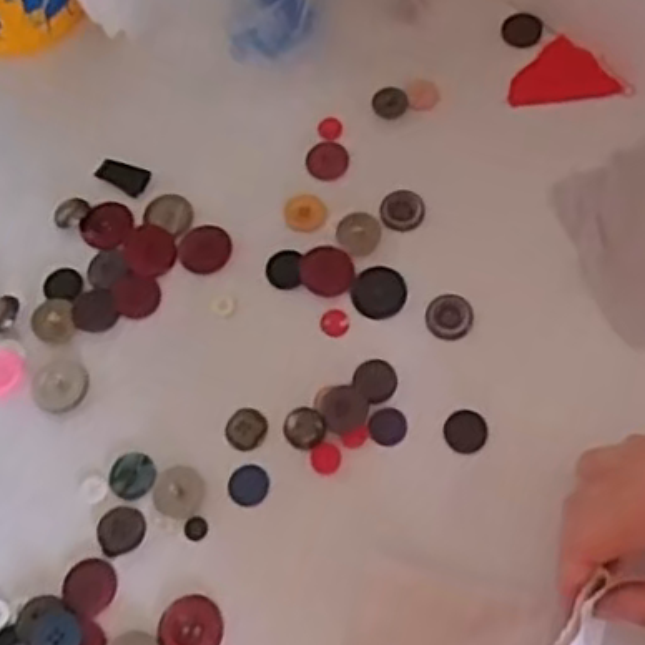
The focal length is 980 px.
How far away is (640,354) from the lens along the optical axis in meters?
0.492

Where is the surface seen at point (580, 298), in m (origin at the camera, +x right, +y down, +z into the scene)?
(0.134, -0.012, 0.505)

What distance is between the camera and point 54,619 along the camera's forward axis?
46.9 cm

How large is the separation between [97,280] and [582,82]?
0.975 ft

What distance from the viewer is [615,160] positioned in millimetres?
529

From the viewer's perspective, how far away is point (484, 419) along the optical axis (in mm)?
489

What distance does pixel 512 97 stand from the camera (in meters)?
0.556

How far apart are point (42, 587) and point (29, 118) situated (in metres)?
0.276

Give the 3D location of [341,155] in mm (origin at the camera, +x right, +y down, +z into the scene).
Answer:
(11, -95, 552)

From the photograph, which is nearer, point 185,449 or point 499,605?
point 499,605

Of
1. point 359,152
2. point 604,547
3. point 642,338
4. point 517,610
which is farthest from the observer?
point 359,152

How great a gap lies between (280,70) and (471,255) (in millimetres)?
162

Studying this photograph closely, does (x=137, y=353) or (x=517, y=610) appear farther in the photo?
(x=137, y=353)

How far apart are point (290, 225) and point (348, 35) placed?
12.4cm

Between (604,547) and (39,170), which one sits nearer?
(604,547)

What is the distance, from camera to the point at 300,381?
503 mm

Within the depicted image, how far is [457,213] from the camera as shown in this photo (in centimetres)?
53.3

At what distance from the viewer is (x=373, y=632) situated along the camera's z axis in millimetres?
452

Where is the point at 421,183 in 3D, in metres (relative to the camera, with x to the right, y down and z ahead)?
(0.055, -0.077, 0.540)

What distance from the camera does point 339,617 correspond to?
1.498 feet

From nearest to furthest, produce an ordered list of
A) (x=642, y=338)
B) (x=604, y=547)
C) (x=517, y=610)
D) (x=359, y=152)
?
1. (x=604, y=547)
2. (x=517, y=610)
3. (x=642, y=338)
4. (x=359, y=152)

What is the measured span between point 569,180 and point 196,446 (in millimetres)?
243
